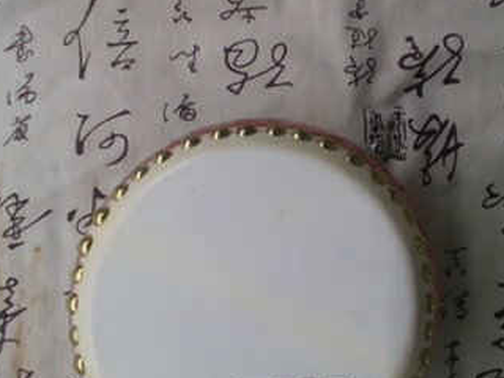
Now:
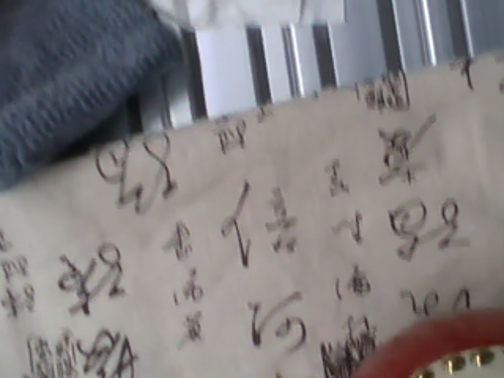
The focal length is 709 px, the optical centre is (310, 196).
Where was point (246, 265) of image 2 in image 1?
[82, 77]
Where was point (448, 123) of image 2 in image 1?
out of view
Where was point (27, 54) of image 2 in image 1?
out of view
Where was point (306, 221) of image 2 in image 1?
[146, 43]
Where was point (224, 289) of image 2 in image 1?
[57, 96]
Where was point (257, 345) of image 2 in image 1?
[79, 154]
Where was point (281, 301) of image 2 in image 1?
[109, 116]
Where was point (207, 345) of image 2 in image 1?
[31, 147]
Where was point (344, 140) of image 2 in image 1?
out of view
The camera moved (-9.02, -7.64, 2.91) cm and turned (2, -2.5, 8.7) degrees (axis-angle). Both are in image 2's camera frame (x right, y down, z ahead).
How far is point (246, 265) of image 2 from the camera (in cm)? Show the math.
Same point in image 1: (82, 77)
Lens distortion: small
Without the rotation = (82, 77) rotated by (-2, 2.5, -8.7) degrees = (103, 136)
Parallax in x = 103 - 246 = -143 px
Pixels from centre = 103 - 310 = -207 px
Depth = (focal length · move right - pixels from centre · move ahead) / parallax = (709 · (-9.02) - (-207) · 2.91) / (-143) = (-6395.18 - (-602.37)) / (-143) = -5792.81 / (-143) = 40.5 cm
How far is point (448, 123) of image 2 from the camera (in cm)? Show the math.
Same point in image 1: out of view, so can't triangulate
Estimated depth ≈ 39.8 cm
